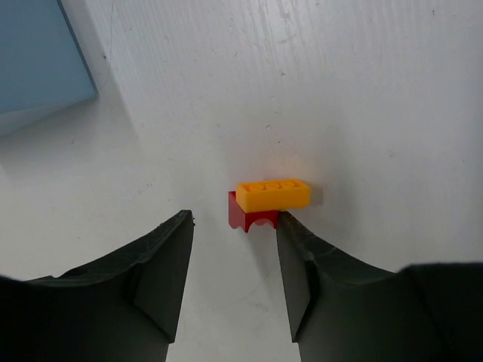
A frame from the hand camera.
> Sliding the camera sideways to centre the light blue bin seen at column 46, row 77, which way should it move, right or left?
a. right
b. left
b
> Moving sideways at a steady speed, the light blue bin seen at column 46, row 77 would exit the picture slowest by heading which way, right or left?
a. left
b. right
b
